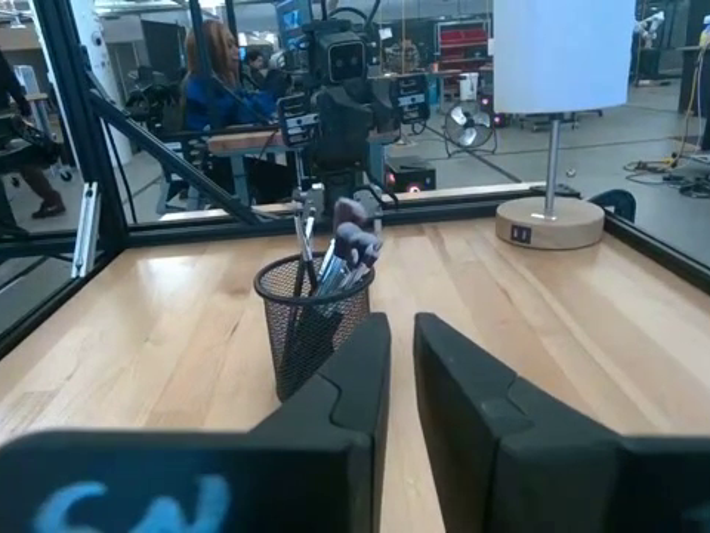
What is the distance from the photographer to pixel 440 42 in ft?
11.538

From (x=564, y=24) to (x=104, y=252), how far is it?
709mm

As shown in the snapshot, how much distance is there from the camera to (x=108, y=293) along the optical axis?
0.615m

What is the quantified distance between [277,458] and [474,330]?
45.7 centimetres

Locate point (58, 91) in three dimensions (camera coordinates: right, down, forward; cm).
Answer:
(-40.4, -23.9, 65.2)

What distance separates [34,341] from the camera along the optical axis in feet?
1.676

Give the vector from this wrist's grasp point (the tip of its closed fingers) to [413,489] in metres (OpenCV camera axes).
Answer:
(0.026, 0.119, 0.189)

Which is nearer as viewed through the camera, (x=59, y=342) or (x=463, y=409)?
(x=463, y=409)

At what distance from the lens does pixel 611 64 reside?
548mm

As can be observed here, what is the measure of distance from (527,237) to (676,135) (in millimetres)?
4124

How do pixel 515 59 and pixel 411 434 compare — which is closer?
pixel 411 434

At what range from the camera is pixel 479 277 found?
0.588 meters

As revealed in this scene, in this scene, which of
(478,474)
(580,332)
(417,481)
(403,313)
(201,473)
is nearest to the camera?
(201,473)

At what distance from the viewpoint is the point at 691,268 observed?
542mm

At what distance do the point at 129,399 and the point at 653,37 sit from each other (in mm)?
4757

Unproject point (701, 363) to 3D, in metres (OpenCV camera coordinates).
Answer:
(0.291, 0.081, 0.399)

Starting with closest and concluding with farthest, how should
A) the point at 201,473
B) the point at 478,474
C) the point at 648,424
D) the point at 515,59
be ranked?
the point at 201,473 → the point at 478,474 → the point at 648,424 → the point at 515,59

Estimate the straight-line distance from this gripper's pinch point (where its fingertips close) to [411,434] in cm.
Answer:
25.6

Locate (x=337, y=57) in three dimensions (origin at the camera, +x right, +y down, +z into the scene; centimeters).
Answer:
(-1.9, -23.9, 54.9)

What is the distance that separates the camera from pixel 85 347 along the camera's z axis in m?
0.493

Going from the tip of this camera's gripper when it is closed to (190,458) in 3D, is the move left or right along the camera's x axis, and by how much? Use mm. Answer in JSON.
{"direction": "left", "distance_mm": 23}

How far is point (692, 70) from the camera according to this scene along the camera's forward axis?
3556 millimetres

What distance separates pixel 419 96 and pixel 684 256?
0.371 metres

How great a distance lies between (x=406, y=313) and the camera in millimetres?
515

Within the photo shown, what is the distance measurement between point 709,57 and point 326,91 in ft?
12.642

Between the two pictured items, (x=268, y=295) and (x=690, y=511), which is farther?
(x=268, y=295)

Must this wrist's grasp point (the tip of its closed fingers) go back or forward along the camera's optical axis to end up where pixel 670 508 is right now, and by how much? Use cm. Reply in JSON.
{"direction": "back", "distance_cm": 7.3}
